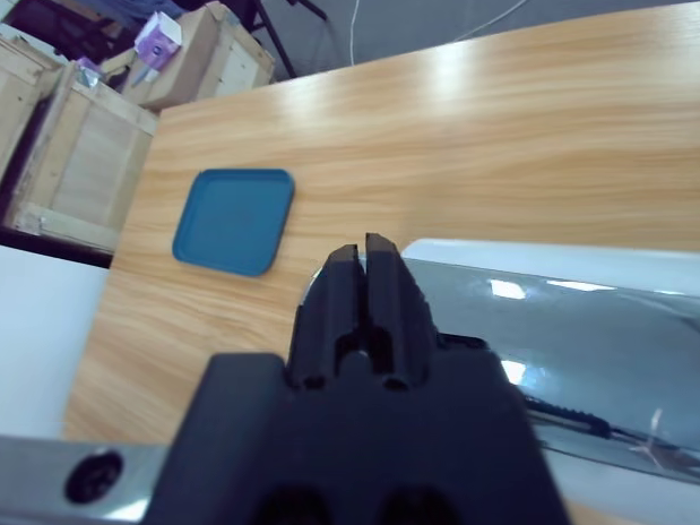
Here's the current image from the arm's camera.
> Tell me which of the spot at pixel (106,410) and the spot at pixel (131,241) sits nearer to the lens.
The spot at pixel (106,410) is in front.
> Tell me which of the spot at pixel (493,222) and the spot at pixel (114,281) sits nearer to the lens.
The spot at pixel (493,222) is in front.
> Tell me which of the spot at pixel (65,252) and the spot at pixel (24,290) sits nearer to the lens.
The spot at pixel (24,290) is in front.
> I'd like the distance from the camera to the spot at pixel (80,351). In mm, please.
744 millimeters from the camera.
